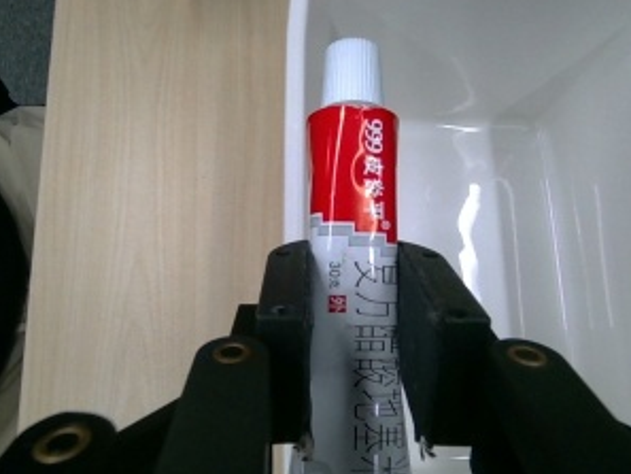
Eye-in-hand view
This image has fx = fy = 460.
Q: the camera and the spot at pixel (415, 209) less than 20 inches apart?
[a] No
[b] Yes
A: [b] Yes
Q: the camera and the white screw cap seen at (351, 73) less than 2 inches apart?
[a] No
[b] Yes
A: [a] No
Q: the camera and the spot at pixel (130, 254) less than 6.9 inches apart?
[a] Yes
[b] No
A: [b] No
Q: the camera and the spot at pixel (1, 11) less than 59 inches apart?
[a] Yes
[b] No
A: [a] Yes
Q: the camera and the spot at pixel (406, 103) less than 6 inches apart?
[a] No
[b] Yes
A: [a] No
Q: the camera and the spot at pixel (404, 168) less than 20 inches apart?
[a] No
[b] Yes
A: [b] Yes
